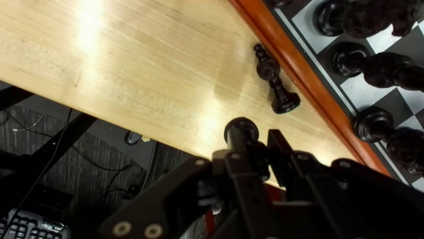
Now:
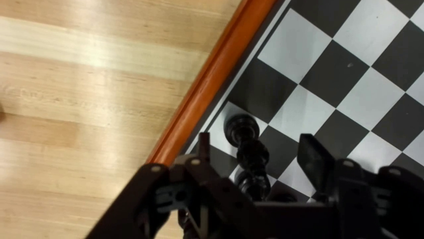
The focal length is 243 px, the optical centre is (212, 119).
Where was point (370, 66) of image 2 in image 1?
out of view
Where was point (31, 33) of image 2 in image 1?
out of view
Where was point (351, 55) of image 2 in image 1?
out of view
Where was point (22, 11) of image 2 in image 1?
out of view
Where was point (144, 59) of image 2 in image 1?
out of view
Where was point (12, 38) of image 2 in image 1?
out of view
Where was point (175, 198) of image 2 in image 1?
on the gripper
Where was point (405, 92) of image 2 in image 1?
out of view
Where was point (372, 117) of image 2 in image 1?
out of view
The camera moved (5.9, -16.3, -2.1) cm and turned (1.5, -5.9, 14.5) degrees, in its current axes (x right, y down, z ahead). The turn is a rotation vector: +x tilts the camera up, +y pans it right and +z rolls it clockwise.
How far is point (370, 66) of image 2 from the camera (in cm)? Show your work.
Same point in image 1: out of view, so can't triangulate
Estimated depth ≈ 18.6 cm
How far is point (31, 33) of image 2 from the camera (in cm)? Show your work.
Same point in image 1: out of view, so can't triangulate
Estimated depth ≈ 18.8 cm
